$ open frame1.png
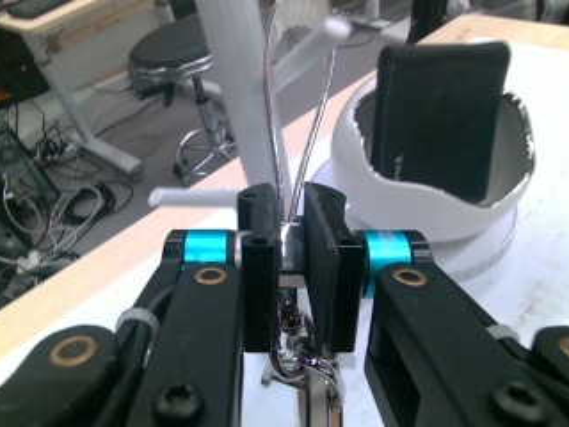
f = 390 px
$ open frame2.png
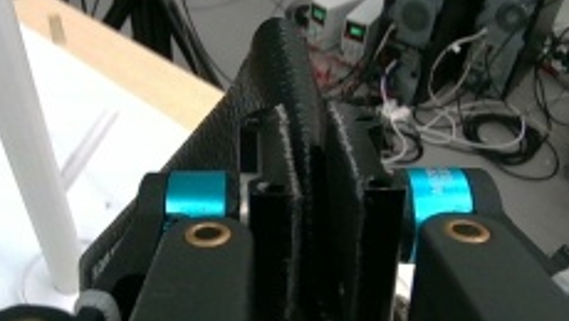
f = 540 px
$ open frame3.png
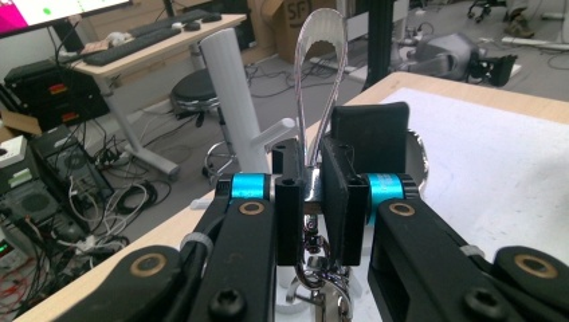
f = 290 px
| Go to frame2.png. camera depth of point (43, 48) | 50 cm |
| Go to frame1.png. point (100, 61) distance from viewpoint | 161 cm |
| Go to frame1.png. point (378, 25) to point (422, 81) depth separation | 181 cm |
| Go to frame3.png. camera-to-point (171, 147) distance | 180 cm |
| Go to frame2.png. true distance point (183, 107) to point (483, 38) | 128 cm |
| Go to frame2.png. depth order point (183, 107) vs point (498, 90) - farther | Point (498, 90) |
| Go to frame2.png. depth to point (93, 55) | 51 cm |
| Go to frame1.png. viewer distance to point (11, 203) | 128 cm |
